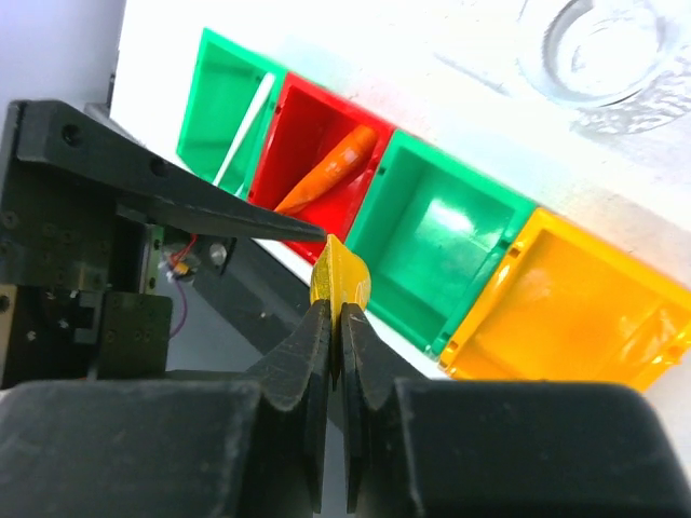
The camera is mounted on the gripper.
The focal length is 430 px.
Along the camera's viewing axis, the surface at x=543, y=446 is 30 millimetres out.
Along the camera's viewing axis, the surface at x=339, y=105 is 357 millimetres out.
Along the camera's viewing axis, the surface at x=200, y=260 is 610 millimetres out.
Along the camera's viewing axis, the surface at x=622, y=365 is 333 millimetres out.
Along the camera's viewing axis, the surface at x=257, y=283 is 562 millimetres out.
